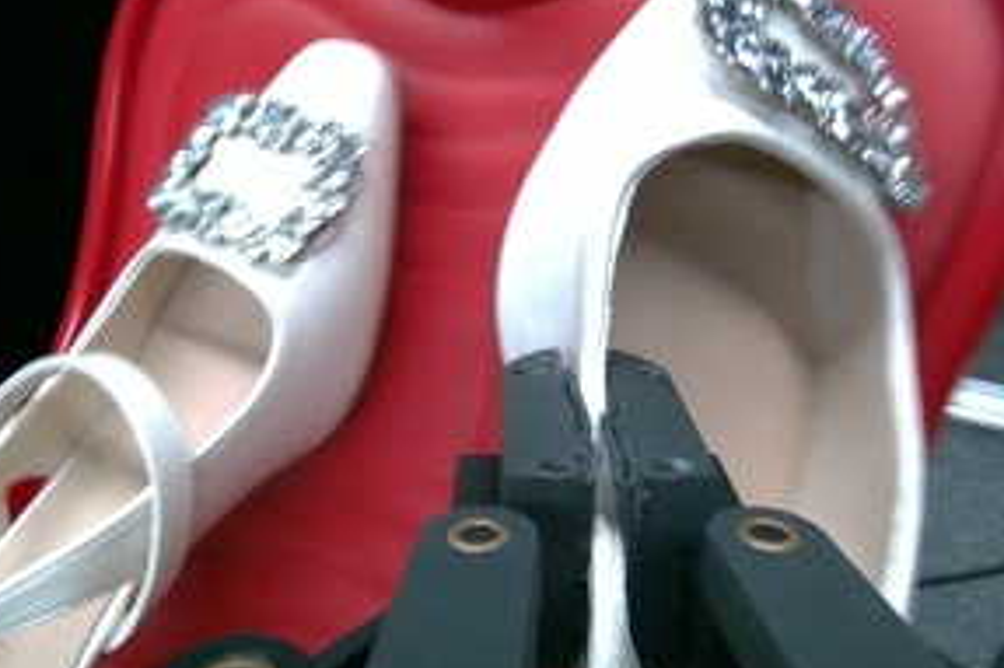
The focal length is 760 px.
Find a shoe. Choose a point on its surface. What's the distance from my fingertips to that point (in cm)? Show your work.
Where the fingertips would meet: pixel (576, 418), depth ~ 11.2 cm
Shoe: pixel (204, 379), depth ~ 22.0 cm
Forward = object depth - fingertip depth = 22.0 - 11.2 = 10.8 cm
Right of the fingertips ~ -9.9 cm
Down from the fingertips ~ -0.5 cm
Straight-line distance = sqrt(forward**2 + right**2 + down**2) = sqrt(10.8**2 + (-9.9)**2 + (-0.5)**2) = 14.7 cm
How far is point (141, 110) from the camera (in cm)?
26.6
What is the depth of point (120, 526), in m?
0.17
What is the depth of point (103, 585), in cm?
17.2
